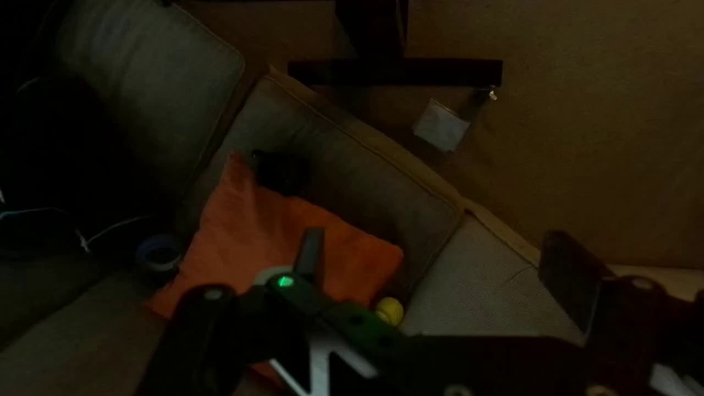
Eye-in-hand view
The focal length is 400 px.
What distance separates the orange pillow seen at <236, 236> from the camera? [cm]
approximately 76.0 centimeters
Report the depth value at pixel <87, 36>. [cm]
approximately 95.6 centimeters
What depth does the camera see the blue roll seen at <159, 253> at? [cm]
approximately 86.4 centimeters
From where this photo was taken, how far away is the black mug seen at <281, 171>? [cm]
approximately 84.8 centimeters
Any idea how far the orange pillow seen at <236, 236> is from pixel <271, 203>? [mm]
approximately 91 millimeters
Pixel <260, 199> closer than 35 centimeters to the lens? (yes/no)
no
